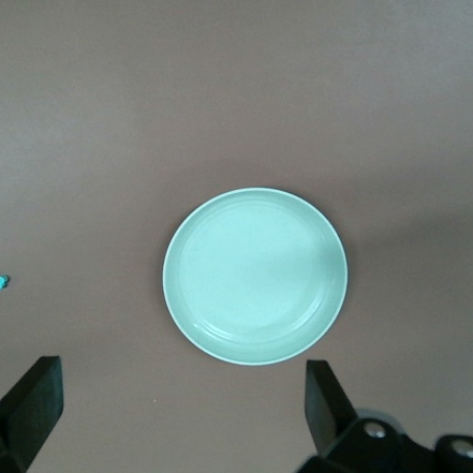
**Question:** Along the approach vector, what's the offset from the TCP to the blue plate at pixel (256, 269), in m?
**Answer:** 0.296 metres

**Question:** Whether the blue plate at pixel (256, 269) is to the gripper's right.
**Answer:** Yes

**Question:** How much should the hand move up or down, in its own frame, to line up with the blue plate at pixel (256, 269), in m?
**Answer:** 0.033 metres down

